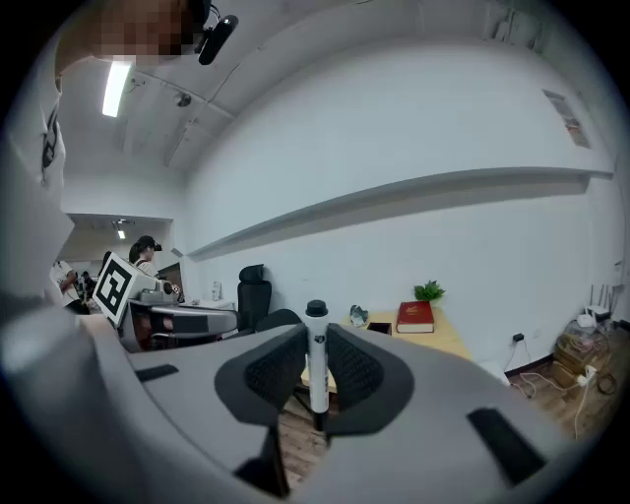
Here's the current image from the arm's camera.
> Tell me if the spot at (x=257, y=243) is beyond 2.5 m from the camera.
no
> Give a pixel on a red book, and its distance along the optical axis in metres.
(x=416, y=315), 0.645 m
> What is the depth value of the marker located at (x=316, y=367)? I need it in metres.
0.102 m
